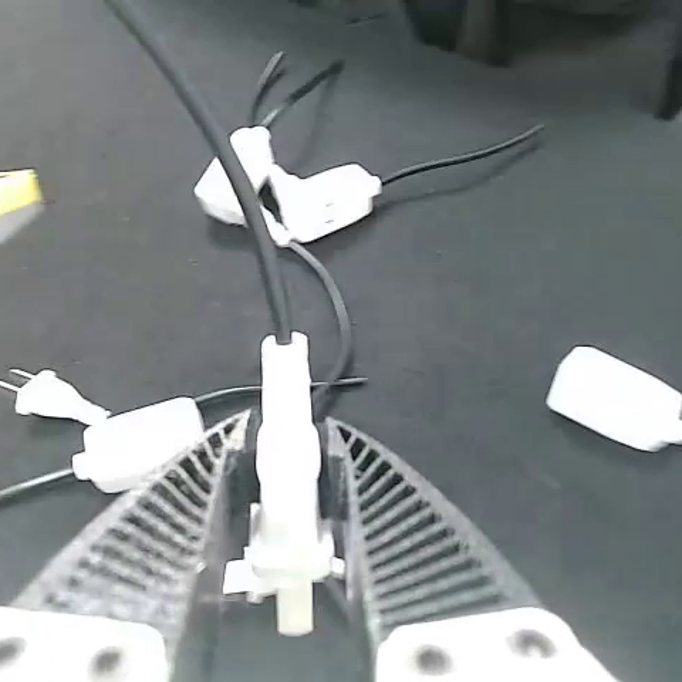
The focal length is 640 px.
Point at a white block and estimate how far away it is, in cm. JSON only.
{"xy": [137, 441], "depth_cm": 27.8}
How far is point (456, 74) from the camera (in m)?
0.434
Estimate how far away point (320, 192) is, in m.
0.359
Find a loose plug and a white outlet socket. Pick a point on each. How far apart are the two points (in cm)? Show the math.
Loose plug: pixel (37, 394), depth ≈ 30.1 cm
White outlet socket: pixel (618, 399), depth ≈ 28.7 cm
Difference in the image plane ≈ 26.4 cm
Depth difference = 30.1 - 28.7 = 1.4 cm
Total distance = sqrt(difference in the image plane^2 + depth difference^2) = sqrt(26.4^2 + 1.4^2) = 26.4 cm
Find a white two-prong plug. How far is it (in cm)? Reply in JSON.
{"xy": [280, 469], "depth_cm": 11.8}
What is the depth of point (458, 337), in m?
0.321
